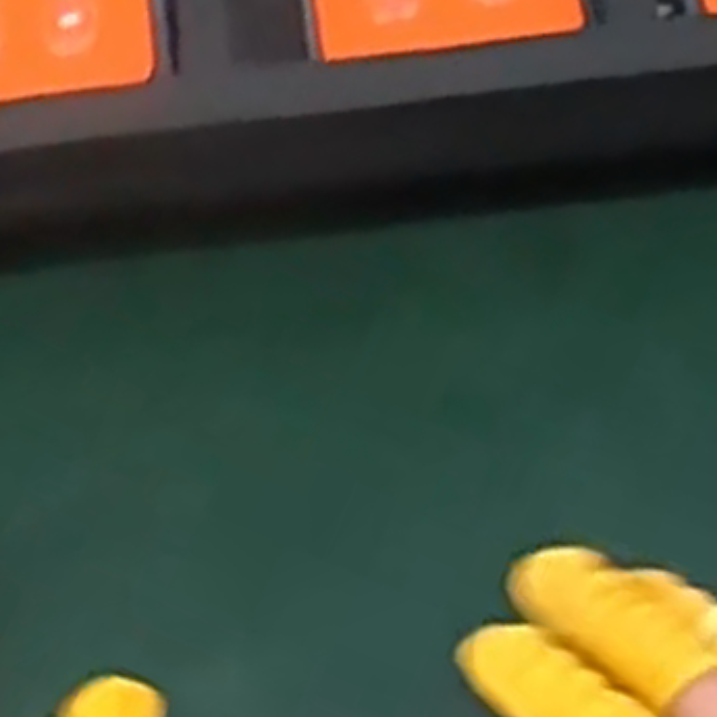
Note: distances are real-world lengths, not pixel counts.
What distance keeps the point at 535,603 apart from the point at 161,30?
20.3 cm

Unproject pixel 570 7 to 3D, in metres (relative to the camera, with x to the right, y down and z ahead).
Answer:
(0.058, -0.096, 0.435)

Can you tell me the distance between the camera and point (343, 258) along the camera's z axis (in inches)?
17.56

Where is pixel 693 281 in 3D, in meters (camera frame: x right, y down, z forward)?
(0.089, -0.021, 0.425)

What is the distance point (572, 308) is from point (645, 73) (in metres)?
0.065

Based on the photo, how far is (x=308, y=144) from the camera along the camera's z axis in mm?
425

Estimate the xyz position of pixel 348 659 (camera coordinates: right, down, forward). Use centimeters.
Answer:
(-0.2, 7.2, 38.6)

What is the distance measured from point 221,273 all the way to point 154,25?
0.073m

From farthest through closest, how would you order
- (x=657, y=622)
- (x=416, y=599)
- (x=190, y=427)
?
1. (x=190, y=427)
2. (x=416, y=599)
3. (x=657, y=622)

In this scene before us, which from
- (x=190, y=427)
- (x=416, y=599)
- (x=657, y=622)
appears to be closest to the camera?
(x=657, y=622)

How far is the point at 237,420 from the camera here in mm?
430

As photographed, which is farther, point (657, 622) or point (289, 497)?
point (289, 497)

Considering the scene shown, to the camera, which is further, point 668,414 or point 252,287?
point 252,287

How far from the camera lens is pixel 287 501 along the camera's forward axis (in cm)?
41.5

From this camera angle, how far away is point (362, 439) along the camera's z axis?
0.419 m

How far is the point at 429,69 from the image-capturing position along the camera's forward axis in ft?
1.398

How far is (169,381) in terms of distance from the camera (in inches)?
17.23

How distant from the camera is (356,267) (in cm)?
44.4

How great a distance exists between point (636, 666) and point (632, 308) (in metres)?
0.127

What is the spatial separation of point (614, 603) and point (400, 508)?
8.3cm

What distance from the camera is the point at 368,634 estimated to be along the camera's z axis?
1.276 ft

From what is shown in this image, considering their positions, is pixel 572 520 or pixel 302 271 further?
pixel 302 271

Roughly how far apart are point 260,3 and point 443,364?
0.117m
